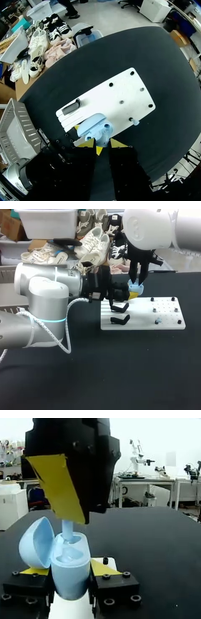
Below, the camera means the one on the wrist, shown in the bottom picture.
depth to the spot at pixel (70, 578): 85mm
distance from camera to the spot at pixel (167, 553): 336mm
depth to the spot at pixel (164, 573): 269mm
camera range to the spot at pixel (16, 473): 2758mm
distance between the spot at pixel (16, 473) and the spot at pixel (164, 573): 3304mm
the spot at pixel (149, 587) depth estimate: 239mm
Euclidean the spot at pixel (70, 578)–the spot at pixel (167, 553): 314mm
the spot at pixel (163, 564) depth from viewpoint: 297mm
